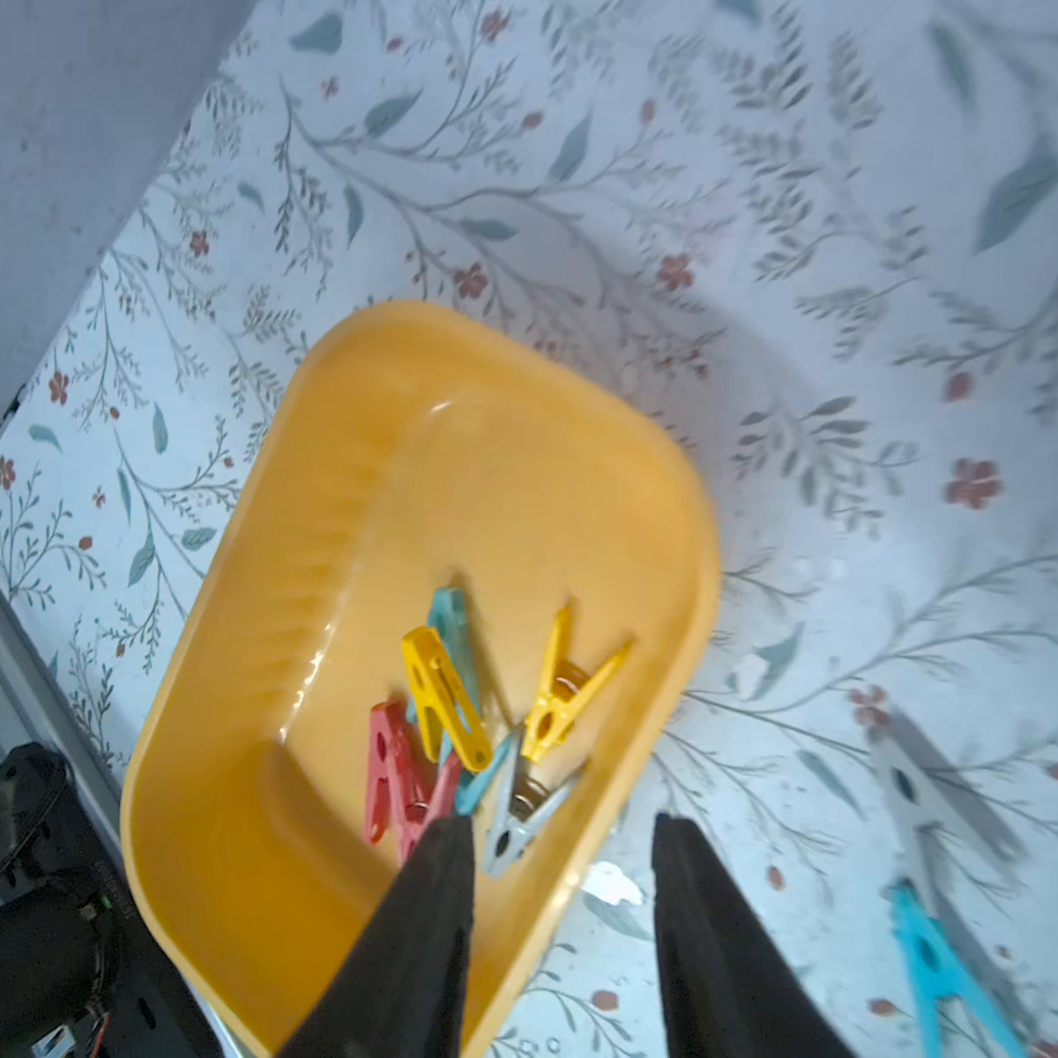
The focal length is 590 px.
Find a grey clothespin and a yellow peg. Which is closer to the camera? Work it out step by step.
Grey clothespin: at (928, 802), depth ~ 20.3 cm
Yellow peg: at (440, 696), depth ~ 23.1 cm
Depths: 20.3 < 23.1
Closer: grey clothespin
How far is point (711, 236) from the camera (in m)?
0.231
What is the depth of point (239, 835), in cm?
25.7
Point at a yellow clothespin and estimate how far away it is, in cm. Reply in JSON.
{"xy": [569, 689], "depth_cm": 23.6}
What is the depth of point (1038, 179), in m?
0.198
